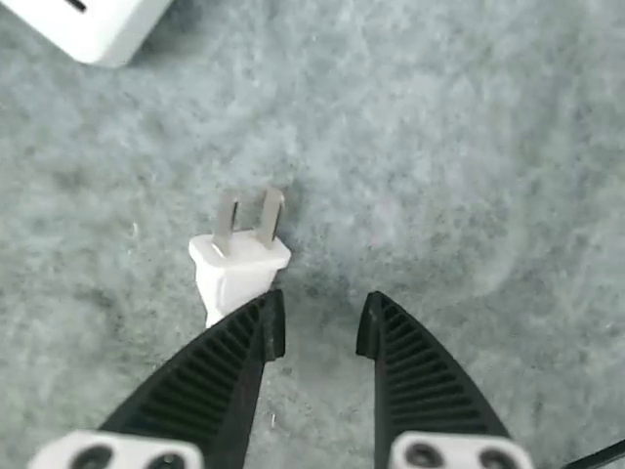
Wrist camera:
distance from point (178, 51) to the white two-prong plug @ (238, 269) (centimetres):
5.5
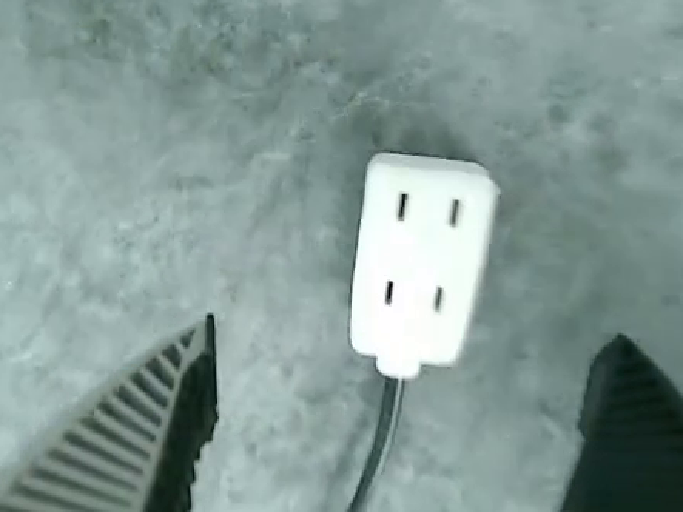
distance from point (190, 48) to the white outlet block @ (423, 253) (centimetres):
7.9
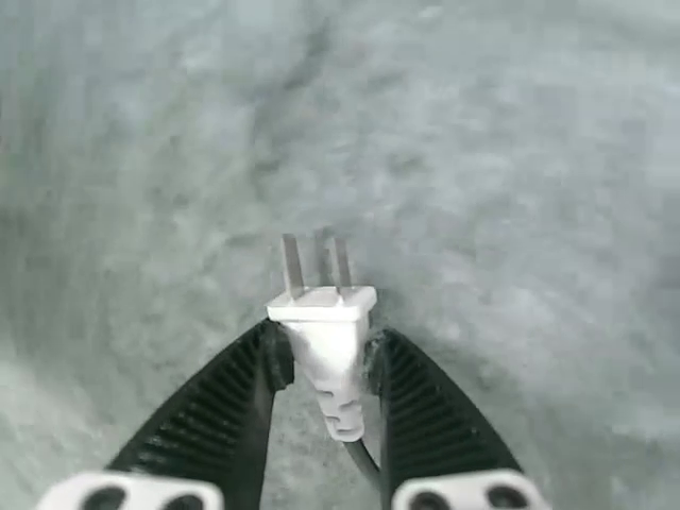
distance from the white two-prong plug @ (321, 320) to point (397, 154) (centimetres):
4.3
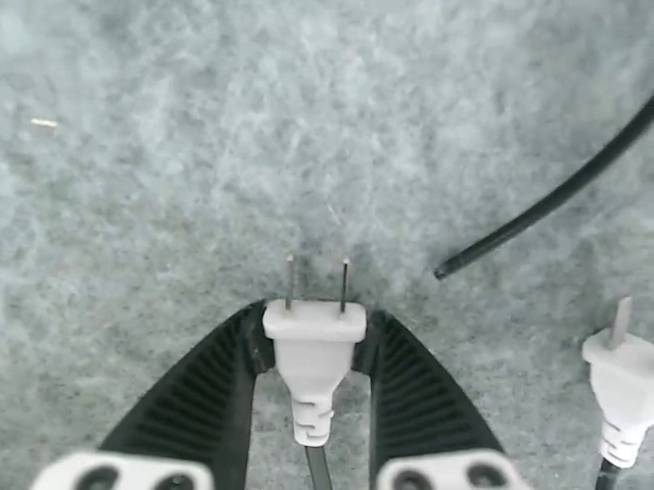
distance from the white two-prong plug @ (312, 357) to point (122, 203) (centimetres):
5.6
